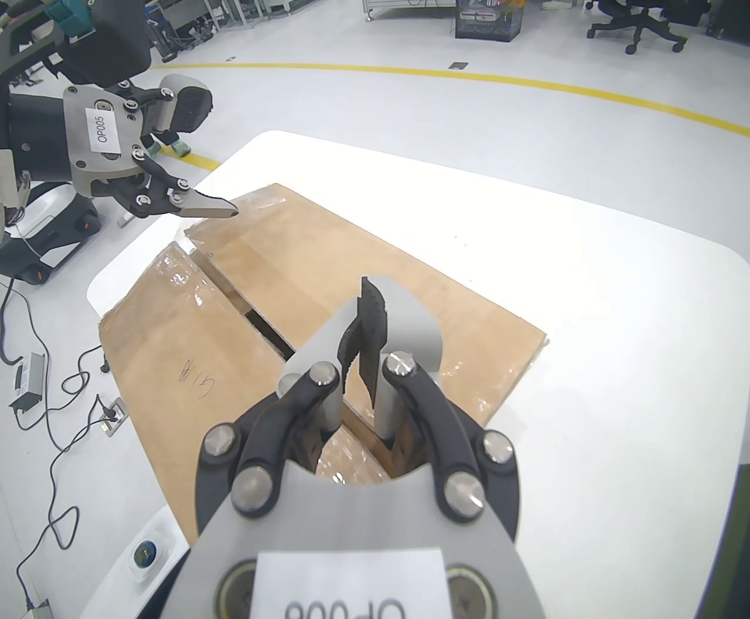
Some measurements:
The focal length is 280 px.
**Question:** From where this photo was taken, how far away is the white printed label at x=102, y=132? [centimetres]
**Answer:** roughly 18.6 cm

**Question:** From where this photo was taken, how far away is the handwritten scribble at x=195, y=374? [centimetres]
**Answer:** roughly 20.6 cm

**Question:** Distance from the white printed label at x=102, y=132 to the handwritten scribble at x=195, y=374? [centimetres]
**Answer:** roughly 18.8 cm

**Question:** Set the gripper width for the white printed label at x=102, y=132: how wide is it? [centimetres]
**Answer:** roughly 1.8 cm

